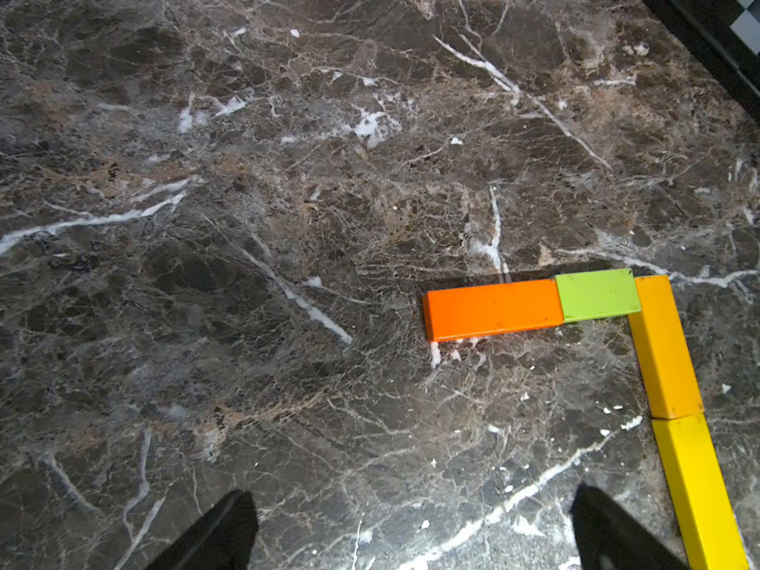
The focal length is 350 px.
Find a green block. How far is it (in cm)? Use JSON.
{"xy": [596, 294], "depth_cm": 23.6}
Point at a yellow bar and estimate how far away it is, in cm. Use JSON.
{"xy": [711, 536], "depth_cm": 21.7}
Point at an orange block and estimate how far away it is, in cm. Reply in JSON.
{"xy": [485, 310], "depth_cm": 22.0}
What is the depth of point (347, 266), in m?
0.224
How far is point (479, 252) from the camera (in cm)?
24.3
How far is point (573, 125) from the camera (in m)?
0.282
